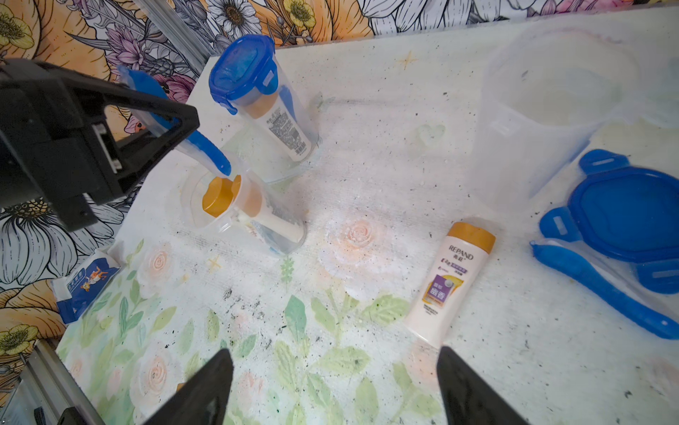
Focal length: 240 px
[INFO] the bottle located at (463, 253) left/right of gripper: right
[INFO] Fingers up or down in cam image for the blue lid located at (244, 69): up
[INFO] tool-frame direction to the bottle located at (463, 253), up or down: down
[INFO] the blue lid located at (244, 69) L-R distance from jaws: left 10.1 cm
